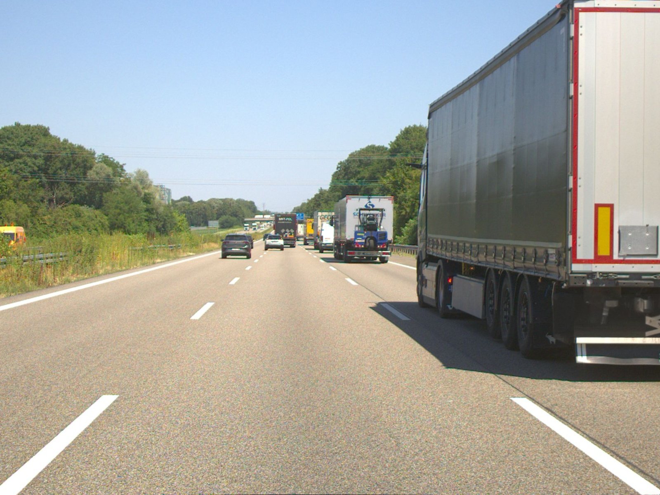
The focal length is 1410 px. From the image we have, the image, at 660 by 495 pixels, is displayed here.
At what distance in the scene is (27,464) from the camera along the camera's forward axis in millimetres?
9405

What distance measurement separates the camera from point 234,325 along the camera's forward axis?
24118 millimetres

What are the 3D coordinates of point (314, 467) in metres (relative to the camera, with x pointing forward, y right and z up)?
(9.50, -0.11, -1.47)

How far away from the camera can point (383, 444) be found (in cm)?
1059

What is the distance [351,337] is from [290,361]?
3.97 m

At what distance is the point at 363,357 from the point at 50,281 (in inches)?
879

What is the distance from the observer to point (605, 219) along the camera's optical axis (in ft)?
42.8

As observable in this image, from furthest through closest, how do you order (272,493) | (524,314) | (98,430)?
1. (524,314)
2. (98,430)
3. (272,493)

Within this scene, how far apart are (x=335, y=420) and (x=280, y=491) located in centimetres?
330

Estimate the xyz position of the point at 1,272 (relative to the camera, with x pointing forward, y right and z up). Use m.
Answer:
(36.98, -8.63, -0.65)

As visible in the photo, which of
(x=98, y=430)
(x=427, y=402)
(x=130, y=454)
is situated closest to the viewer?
(x=130, y=454)

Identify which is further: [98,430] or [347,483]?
[98,430]

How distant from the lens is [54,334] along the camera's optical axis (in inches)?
834

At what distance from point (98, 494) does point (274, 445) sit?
2314 millimetres

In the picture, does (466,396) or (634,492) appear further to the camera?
(466,396)

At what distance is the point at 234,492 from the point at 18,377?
7.13 metres

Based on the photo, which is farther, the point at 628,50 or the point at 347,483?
the point at 628,50

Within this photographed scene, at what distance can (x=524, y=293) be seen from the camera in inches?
718

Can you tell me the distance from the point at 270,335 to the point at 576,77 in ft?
26.6

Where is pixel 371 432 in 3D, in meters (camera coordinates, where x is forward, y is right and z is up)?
(11.17, 0.32, -1.45)

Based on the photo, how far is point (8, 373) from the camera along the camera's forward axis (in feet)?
50.6

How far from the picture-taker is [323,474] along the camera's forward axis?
29.6 feet

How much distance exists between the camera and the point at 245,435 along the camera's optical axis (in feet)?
35.6
